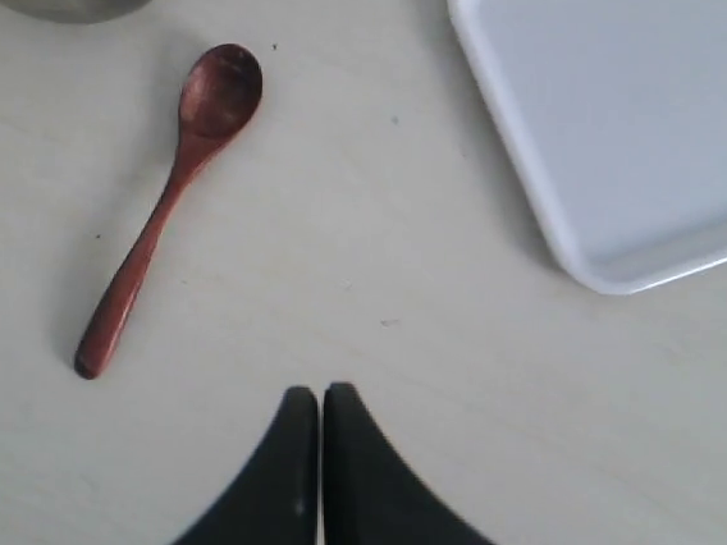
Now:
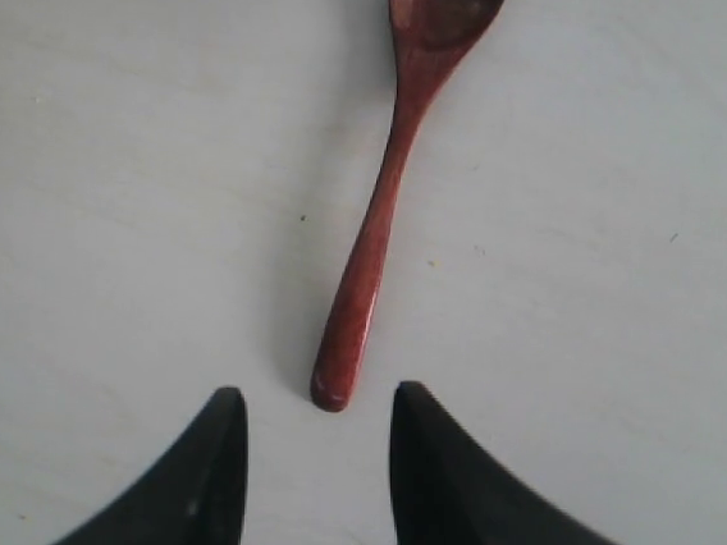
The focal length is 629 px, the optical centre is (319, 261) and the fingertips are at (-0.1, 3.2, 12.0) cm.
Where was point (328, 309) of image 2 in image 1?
[97, 302]
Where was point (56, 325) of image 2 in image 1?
out of view
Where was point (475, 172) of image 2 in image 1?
[225, 223]
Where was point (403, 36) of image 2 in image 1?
[185, 125]
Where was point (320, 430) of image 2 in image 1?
[76, 392]
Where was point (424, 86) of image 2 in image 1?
[195, 159]
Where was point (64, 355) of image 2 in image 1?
out of view
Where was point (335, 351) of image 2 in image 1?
[96, 331]
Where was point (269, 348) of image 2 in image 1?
[50, 326]
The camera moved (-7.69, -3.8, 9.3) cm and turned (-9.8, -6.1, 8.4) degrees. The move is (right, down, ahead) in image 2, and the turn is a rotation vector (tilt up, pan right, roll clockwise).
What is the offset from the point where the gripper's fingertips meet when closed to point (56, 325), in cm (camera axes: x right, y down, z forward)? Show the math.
In image 1: out of view, so can't triangulate
Depth ≈ 23.6 cm
Right of the camera ≈ -9.7 cm
Down from the camera ≈ 2.4 cm
From the fingertips = (right, down, depth) − fingertips = (-9.7, 2.4, 23.6) − (-0.1, 3.2, 12.0) = (-9.6, -0.8, 11.6) cm
Is that point where the fingertips would close? no
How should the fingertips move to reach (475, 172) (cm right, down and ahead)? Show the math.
In image 1: (225, 223)
Lens distortion: small
Without the rotation = (225, 223) rotated by (9.8, 6.1, -8.4) degrees = (279, 124)
Parallax in x = 279 − 475 = -196 px
Pixels from centre = 279 − 319 = -40 px
Depth = (focal length × move right − pixels from centre × move ahead) ÷ parallax = (629 × (-7.69) − (-40) × 9.3) ÷ (-196) = (-4837.01 − (-372)) ÷ (-196) = -4465.01 ÷ (-196) = 22.8 cm
Right of the camera = (x − centre x) × depth ÷ focal length = (475 − 319) × 22.8 ÷ 629 = 5.7 cm
Down from the camera = (y − centre y) × depth ÷ focal length = (172 − 261) × 22.8 ÷ 629 = -3.2 cm
From the fingertips = (right, down, depth) − fingertips = (5.7, -3.2, 22.8) − (-0.1, 3.2, 12.0) = (5.8, -6.4, 10.8) cm
Is that point where the fingertips would close? no
